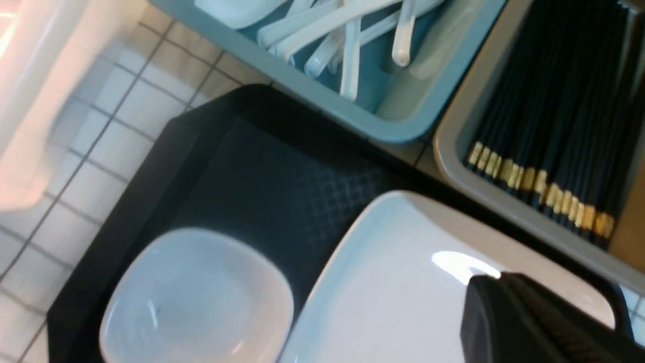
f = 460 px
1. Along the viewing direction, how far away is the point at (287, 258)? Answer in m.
about 0.370 m
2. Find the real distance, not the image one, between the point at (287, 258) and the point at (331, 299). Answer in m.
about 0.048 m
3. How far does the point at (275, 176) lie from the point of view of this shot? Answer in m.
about 0.375 m
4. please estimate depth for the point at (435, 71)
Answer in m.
about 0.314 m
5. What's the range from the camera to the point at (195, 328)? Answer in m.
about 0.355 m
